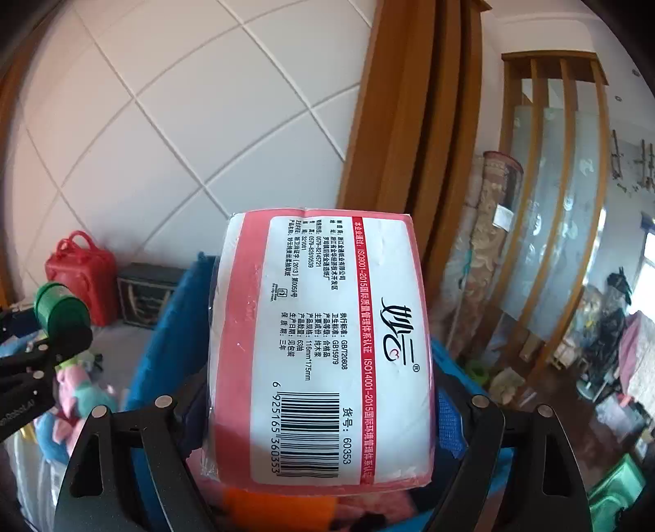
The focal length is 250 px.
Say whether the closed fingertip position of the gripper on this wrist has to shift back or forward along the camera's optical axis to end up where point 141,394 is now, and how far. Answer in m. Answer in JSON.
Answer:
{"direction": "forward", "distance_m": 0.045}

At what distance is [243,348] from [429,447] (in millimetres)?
75

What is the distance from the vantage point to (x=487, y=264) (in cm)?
93.4

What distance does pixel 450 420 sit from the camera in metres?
0.07

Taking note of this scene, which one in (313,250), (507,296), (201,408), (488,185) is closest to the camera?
(201,408)

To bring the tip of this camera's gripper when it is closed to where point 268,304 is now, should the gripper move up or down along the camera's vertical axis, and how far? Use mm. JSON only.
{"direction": "up", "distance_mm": 28}

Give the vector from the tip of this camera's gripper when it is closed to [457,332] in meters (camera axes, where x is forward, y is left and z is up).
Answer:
(0.926, -0.632, -0.211)

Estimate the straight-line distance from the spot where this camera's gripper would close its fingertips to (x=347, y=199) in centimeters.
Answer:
68.4

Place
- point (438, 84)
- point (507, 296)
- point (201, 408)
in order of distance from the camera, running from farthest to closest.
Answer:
point (507, 296) → point (438, 84) → point (201, 408)

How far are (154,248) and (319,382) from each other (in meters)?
0.86

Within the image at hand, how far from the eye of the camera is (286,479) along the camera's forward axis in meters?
0.06

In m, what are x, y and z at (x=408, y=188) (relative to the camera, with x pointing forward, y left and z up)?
(0.743, -0.275, 0.291)

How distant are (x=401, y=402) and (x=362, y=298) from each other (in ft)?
0.13

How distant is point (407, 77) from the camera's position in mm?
588

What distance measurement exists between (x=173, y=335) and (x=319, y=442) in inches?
11.72

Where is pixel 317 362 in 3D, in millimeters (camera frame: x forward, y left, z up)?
(81, 2, -27)

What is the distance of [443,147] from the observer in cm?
71.5

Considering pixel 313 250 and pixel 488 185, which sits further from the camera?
pixel 488 185

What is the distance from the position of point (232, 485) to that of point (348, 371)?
5.9 cm

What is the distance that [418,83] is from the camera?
23.30 inches

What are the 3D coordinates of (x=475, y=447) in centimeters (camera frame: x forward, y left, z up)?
(4.8, -4.1, -4.5)

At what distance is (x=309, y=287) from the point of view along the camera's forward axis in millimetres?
91

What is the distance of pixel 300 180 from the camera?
784mm

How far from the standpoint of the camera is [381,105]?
0.64 m

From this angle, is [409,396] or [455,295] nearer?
[409,396]

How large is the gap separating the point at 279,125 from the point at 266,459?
0.84 m

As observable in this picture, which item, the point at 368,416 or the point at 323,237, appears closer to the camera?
the point at 368,416
